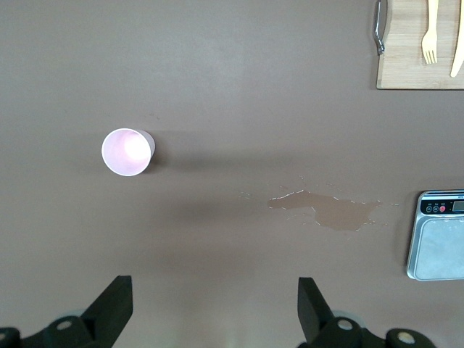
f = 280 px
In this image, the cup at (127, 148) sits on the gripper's left.
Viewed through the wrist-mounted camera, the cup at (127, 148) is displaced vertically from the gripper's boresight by 8cm up.
